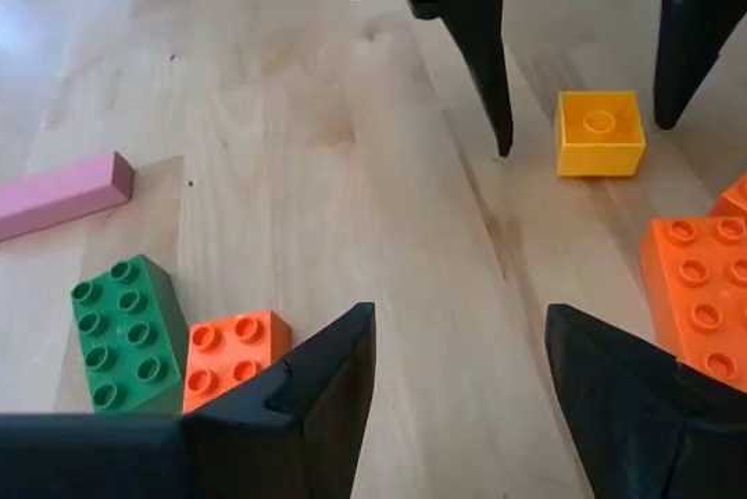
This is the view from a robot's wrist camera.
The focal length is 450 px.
- Suppose a fan blew on the small yellow block at pixel (600, 135) from the side that faces away from the centre of the picture. Which way would it get pushed, left or right?
(1) right (2) left
- (2)
- Using column numbers that increase to the right, is the column of the pink bar the bigger number compared with the small yellow block at pixel (600, 135)?
(1) yes (2) no
- (2)
- Relative to the pink bar, is the camera's pointing error a leftward one?
(1) no (2) yes
- (1)
